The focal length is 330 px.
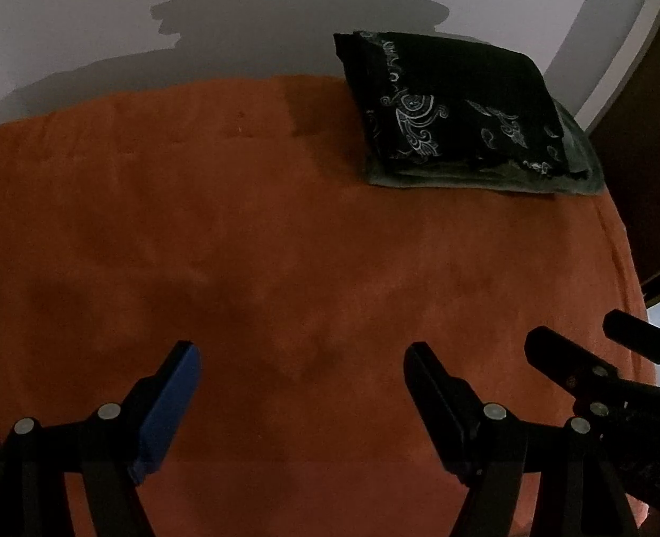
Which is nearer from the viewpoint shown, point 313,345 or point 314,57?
point 313,345

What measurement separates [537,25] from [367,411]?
87.0cm

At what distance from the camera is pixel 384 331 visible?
1.225 feet

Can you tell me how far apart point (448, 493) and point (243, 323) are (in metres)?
0.33

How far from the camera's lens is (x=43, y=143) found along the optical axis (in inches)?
15.37

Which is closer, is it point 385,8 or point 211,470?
point 211,470

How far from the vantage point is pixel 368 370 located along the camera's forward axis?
0.36 meters

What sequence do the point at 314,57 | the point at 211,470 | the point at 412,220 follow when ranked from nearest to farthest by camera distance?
the point at 211,470 < the point at 412,220 < the point at 314,57

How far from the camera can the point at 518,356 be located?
376 mm

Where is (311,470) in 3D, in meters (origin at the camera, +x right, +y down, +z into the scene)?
(-0.015, 0.232, 0.324)

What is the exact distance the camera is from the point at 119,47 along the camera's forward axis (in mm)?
493

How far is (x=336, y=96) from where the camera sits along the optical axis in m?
0.49

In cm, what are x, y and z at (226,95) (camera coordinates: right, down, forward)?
(-16.7, -28.6, 46.7)

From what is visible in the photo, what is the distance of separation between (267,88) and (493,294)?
475 mm

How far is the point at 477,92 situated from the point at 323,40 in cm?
40.9

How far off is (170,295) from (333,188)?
9.81 inches

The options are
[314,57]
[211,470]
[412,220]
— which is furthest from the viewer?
[314,57]

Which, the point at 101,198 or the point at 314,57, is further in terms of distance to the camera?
the point at 314,57

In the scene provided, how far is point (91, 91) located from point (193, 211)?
59.3cm

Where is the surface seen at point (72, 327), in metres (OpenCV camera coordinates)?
(-0.332, 0.083, 0.325)

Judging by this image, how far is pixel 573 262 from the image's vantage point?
1.397 ft

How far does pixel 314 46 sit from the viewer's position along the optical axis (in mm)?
602

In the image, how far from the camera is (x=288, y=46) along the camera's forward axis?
0.59 metres
